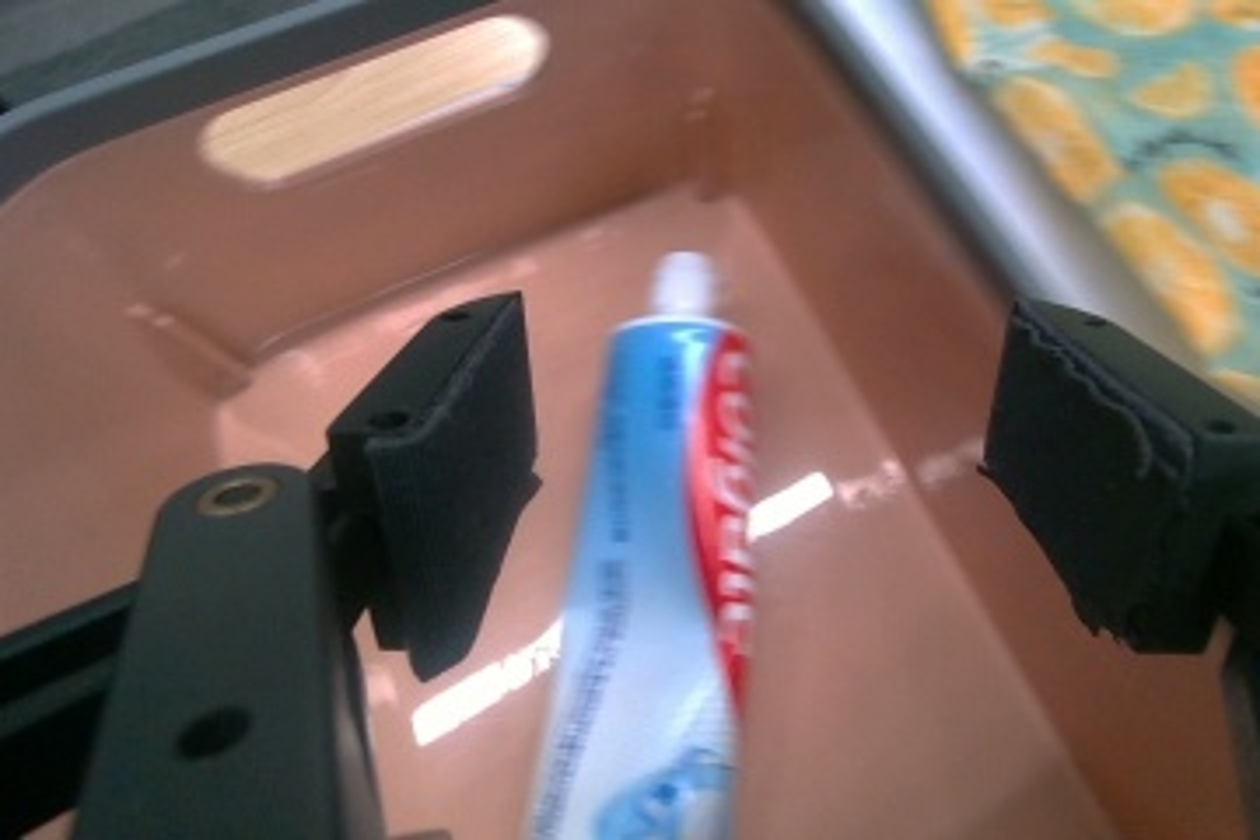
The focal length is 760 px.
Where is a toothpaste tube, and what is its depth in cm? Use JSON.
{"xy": [649, 684], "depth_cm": 16.3}
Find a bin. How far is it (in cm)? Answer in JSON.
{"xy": [201, 292], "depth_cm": 20.8}
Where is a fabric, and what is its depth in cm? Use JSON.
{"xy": [1237, 124], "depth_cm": 24.9}
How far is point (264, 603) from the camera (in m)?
0.061
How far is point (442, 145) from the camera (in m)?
0.206
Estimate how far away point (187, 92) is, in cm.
17.0
